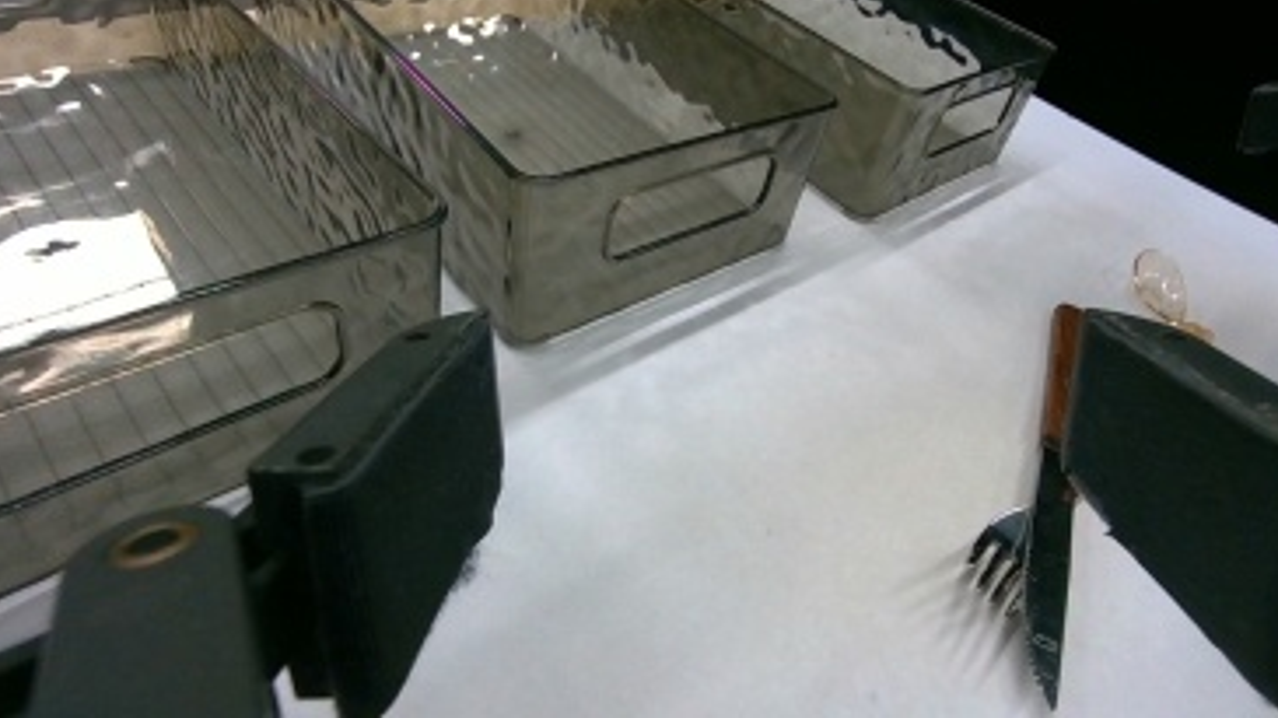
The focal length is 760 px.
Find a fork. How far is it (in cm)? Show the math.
Location: (996, 558)
Edges: (968, 557), (1024, 562)
Size in pixels = sqrt((1024 - 968)**2 + (562 - 557)**2) = 56 px
Real size ~ 2.0 cm
Distance = focal length * real size / size in pixels = 760 * 2.0 / 56 = 27.1 cm
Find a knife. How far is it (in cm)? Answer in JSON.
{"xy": [1048, 555], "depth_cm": 25.6}
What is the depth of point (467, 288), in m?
0.292
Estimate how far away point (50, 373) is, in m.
0.157
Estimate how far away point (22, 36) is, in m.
0.325
